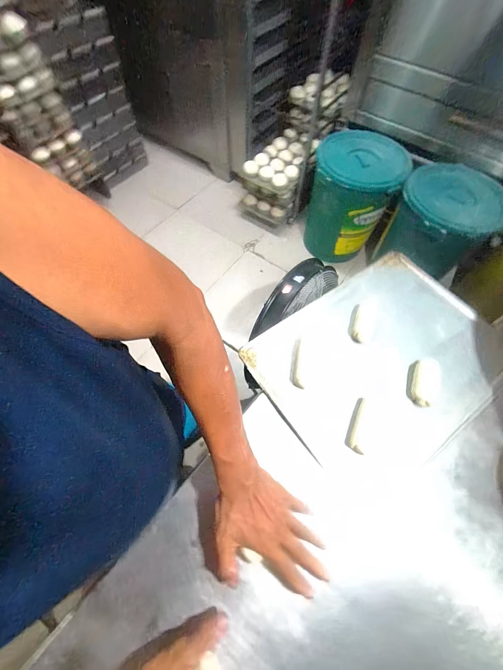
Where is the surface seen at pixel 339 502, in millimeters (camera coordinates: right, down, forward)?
(136, 259, 423)

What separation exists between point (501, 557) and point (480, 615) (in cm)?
8.0

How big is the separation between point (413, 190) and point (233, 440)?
1349 millimetres

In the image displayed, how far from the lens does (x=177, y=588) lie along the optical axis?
1.189 ft

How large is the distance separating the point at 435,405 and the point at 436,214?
100.9 centimetres

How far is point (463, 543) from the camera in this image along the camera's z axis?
0.394m

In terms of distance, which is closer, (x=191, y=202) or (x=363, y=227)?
(x=363, y=227)

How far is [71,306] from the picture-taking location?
16.3 cm

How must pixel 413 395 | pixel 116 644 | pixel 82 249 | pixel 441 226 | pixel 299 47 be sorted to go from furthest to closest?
pixel 299 47 > pixel 441 226 > pixel 413 395 > pixel 116 644 > pixel 82 249

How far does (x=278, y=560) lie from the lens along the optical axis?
0.345 metres

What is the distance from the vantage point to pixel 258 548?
345 mm

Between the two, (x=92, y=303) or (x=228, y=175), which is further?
(x=228, y=175)

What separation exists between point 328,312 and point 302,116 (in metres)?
1.460

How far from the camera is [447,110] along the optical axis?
3.584 feet

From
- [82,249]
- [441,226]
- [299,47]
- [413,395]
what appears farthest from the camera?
[299,47]

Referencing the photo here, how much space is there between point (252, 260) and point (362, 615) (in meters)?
1.555

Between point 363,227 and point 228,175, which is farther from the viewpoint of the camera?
point 228,175

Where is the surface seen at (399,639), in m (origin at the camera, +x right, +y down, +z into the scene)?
(0.191, 0.392, 0.351)

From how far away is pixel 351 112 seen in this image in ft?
4.523

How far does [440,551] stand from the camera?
1.288 feet

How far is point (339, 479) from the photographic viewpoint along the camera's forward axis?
0.436 metres

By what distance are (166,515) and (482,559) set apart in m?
0.453

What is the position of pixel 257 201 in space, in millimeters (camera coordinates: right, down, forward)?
(37, -807, 1651)
